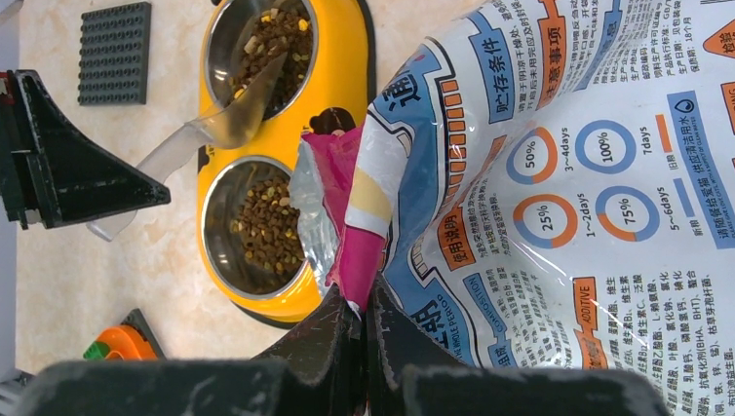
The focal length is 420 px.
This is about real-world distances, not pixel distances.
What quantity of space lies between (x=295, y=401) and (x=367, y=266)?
0.228 feet

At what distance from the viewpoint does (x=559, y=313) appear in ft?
0.638

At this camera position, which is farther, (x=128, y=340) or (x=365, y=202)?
(x=128, y=340)

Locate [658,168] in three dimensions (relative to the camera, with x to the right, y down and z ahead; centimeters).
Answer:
(13.7, -1.9, 19.6)

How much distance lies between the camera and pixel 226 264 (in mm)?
441

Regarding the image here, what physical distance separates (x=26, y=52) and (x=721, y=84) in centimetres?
86.6

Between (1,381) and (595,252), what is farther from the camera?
(1,381)

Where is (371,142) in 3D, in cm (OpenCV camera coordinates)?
(0.1, -1.9, 12.2)

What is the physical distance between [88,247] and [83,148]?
37.5cm

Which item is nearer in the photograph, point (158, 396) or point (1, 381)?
point (158, 396)

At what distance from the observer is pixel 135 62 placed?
54.6cm

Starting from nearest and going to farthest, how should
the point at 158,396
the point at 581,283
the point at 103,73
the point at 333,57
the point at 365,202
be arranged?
the point at 158,396 → the point at 365,202 → the point at 581,283 → the point at 333,57 → the point at 103,73

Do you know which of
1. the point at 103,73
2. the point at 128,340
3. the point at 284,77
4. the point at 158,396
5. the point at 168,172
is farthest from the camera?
the point at 103,73

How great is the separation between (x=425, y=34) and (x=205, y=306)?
0.384 meters

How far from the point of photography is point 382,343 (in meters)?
0.084

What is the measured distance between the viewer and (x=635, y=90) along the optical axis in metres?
0.202

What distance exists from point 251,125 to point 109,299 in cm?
36.3

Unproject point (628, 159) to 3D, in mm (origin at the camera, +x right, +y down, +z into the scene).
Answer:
(124, -23, 198)

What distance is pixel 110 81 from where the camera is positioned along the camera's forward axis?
1.861 feet

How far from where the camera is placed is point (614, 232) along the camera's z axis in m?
0.196

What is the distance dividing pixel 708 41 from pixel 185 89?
1.641 ft

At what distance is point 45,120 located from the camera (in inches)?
10.81

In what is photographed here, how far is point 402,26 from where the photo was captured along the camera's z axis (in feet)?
1.289
